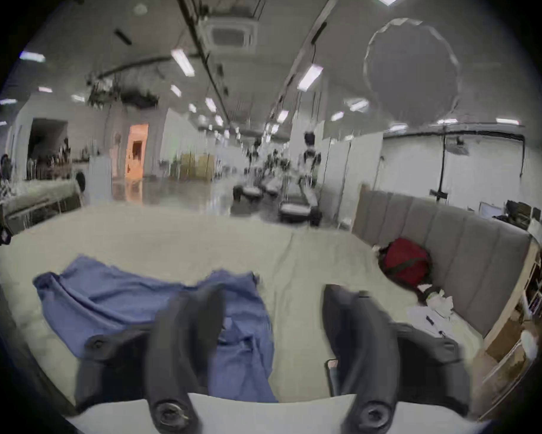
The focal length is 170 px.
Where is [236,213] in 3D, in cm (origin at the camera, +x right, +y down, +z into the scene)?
(-65.4, -7.2, 313.1)

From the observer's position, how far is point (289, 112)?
6.277 meters

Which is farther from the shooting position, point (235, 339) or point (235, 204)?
point (235, 204)

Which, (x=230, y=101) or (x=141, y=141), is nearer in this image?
(x=141, y=141)

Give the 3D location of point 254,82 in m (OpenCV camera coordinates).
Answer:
(-0.769, -5.907, 5.839)

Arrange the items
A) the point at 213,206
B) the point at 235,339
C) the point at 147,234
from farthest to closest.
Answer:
the point at 213,206
the point at 147,234
the point at 235,339

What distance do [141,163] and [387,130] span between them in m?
11.405

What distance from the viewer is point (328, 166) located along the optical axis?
3937mm

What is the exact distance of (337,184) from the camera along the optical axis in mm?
3451

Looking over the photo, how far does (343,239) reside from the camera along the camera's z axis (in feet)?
3.277

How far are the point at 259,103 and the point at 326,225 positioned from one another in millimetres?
7159

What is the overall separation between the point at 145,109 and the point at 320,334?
8684mm

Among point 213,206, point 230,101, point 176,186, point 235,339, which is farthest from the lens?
point 230,101

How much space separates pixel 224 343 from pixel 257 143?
397.7 centimetres

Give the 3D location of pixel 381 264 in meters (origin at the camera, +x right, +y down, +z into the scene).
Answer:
(0.507, 0.218, 0.645)

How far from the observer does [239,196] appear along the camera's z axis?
150.47 inches

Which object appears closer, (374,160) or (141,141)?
(374,160)

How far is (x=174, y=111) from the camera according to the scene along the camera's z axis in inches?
219.54

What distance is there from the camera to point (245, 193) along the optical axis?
3.770 metres

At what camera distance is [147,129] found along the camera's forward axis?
5195mm

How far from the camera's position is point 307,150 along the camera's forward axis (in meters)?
2.364

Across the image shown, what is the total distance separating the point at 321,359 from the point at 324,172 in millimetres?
4330

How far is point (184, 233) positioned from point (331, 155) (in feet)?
12.996
